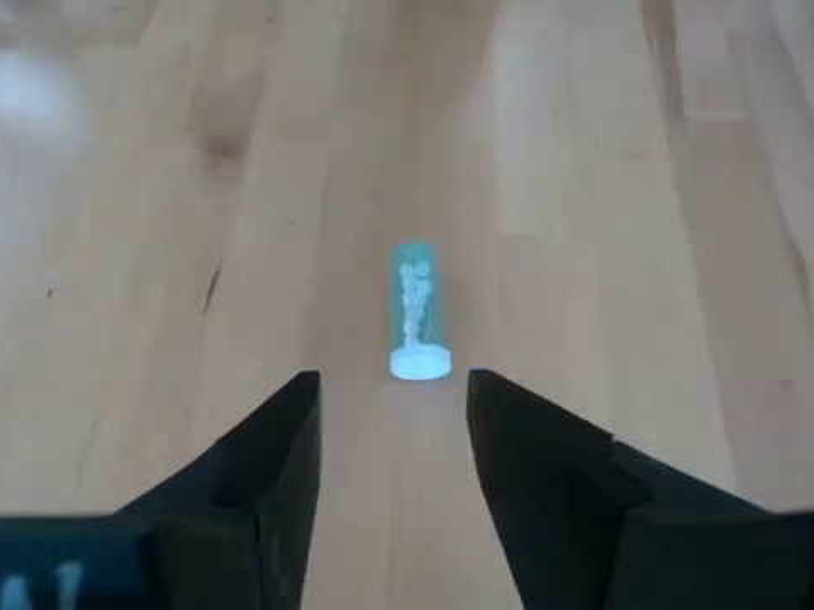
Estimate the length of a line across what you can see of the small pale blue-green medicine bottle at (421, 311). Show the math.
Actual size ~ 2.3 cm
Opposite edges: (390, 316), (440, 308)
Size in pixels = sqrt((440 - 390)**2 + (316 - 308)**2) = 51 px
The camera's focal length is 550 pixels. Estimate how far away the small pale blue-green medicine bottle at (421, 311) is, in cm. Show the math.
Depth = focal length * actual size / size in pixels = 550 * 2.3 / 51 = 24.8 cm
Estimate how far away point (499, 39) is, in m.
0.344
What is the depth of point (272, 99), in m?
0.336
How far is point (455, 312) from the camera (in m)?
0.264
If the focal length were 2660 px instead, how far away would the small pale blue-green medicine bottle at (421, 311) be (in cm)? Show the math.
Depth = focal length * actual size / size in pixels = 2660 * 2.3 / 51 = 120.0 cm
